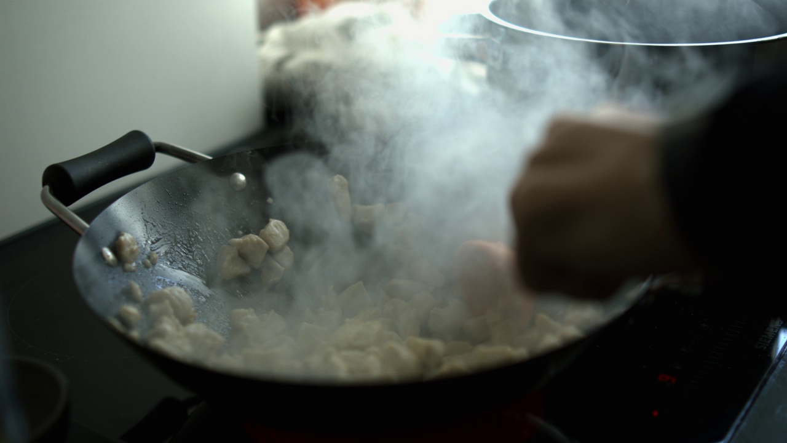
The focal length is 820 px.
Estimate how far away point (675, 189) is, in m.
0.38
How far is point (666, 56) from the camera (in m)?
0.55
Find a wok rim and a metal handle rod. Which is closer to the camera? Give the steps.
Wok rim: pixel (343, 384), depth ≈ 40.6 cm
Metal handle rod: pixel (83, 224), depth ≈ 53.0 cm
Compare the depths: 40.6 < 53.0
Closer: wok rim
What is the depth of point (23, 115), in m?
0.73
